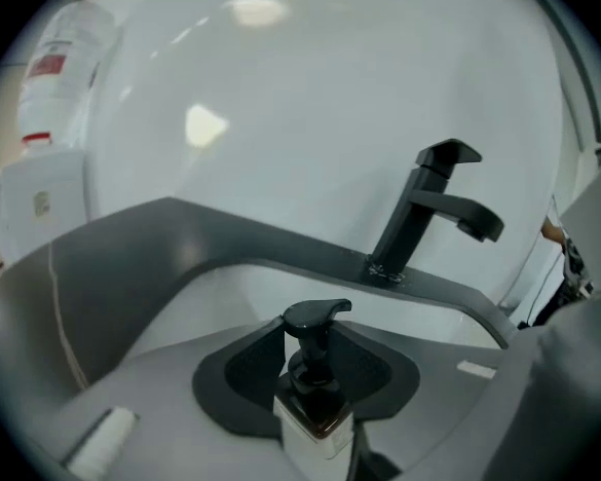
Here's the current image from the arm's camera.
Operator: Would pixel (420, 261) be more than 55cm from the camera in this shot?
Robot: nope
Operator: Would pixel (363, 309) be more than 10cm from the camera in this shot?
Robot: yep
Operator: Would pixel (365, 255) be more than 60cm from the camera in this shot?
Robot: nope
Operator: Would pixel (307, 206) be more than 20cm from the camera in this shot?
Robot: yep
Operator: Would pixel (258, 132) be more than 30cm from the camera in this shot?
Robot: nope
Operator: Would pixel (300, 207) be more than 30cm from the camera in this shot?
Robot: nope
